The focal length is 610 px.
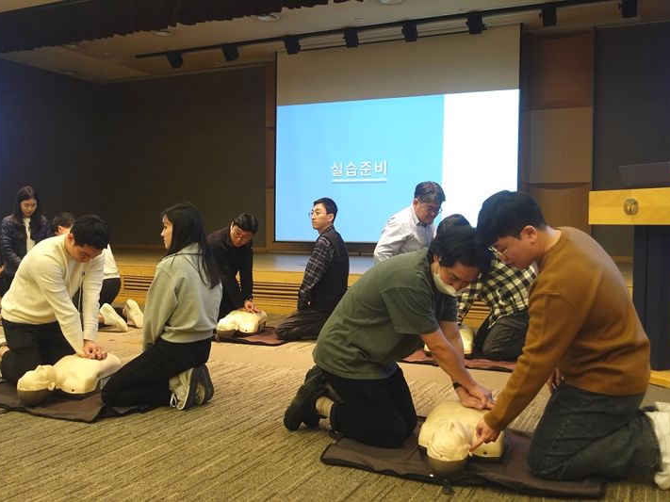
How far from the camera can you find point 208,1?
583 centimetres

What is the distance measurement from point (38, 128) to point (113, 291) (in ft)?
18.3

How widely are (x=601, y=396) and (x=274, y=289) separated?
4.08 meters

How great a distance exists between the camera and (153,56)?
27.9 feet

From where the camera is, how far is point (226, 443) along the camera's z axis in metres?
2.20

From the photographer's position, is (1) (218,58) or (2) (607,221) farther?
(1) (218,58)

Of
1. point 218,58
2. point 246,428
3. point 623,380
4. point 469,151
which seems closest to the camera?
point 623,380

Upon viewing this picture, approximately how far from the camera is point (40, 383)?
2.51m

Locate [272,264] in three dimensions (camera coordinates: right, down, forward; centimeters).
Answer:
(-66, 14, 643)

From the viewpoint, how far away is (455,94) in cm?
699

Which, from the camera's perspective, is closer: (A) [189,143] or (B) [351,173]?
(B) [351,173]

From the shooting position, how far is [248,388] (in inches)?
117

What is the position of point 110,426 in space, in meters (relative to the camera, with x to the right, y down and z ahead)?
(-0.87, 0.68, 2.36)

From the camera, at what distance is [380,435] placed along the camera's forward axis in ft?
6.87

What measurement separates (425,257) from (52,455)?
1.42 metres

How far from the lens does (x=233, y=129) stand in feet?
29.9

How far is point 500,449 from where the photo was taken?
6.45 ft

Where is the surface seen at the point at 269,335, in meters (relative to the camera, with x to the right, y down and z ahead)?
(-0.46, 0.60, 4.34)

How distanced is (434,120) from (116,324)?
4.30 m

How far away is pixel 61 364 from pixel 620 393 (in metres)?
2.20

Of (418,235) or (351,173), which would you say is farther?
(351,173)

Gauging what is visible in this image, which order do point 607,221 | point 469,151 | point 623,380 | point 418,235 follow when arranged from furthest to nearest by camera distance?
point 469,151 → point 418,235 → point 607,221 → point 623,380

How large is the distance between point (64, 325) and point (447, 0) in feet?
17.0
